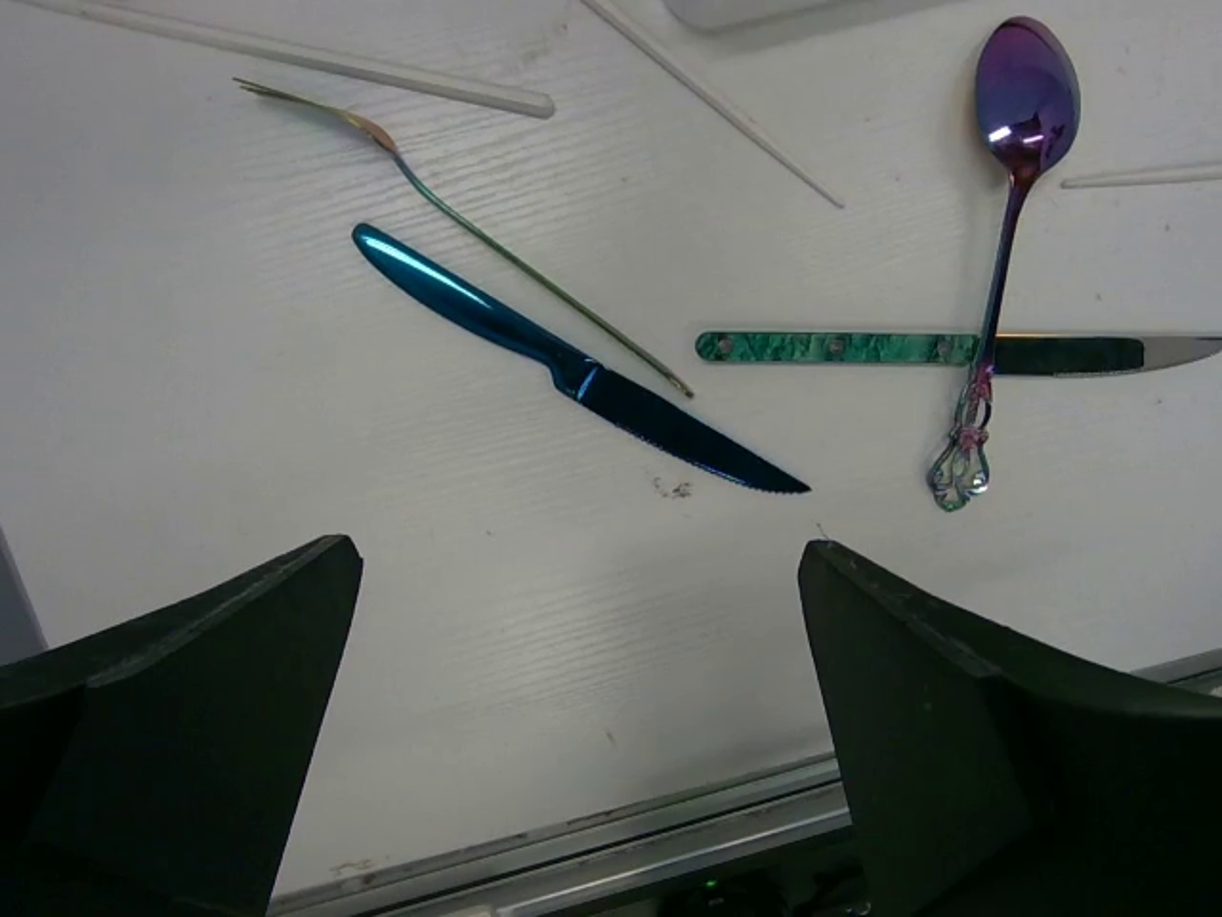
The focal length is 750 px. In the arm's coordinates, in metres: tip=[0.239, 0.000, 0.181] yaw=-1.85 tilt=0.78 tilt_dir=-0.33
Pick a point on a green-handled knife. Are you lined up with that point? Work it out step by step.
Green-handled knife: at (1024, 354)
Going straight down, the gripper lands at: (571, 468)
Gap right in the picture ~ 0.192 m
Gap up in the picture ~ 0.050 m
Picture right, in the arm's axes = (cos(yaw), sin(yaw)) = (cos(-1.85), sin(-1.85)) = (-0.276, -0.961)
Picture up, in the arm's axes = (-sin(yaw), cos(yaw)) = (0.961, -0.276)
Move = gap right * picture right + gap up * picture up = 0.192 * (-0.276, -0.961) + 0.050 * (0.961, -0.276) = (-0.005, -0.198) m
Target = tip + move = (0.239, 0.000) + (-0.005, -0.198) = (0.234, -0.198) m
Distance to move = sqrt((-0.005)**2 + (-0.198)**2) = 0.198 m
Lined up (within 0.02 m)? 0.198 >= 0.02, so no
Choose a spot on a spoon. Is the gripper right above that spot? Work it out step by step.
Spoon: at (1024, 71)
Going straight down, the gripper lands at: (571, 468)
Gap right in the picture ~ 0.173 m
Gap up in the picture ~ 0.157 m
Picture right, in the arm's axes = (cos(yaw), sin(yaw)) = (cos(-1.85), sin(-1.85)) = (-0.276, -0.961)
Picture up, in the arm's axes = (-sin(yaw), cos(yaw)) = (0.961, -0.276)
Move = gap right * picture right + gap up * picture up = 0.173 * (-0.276, -0.961) + 0.157 * (0.961, -0.276) = (0.103, -0.210) m
Target = tip + move = (0.239, 0.000) + (0.103, -0.210) = (0.342, -0.210) m
Distance to move = sqrt(0.103**2 + (-0.210)**2) = 0.234 m
Lined up (within 0.02 m)? 0.234 >= 0.02, so no
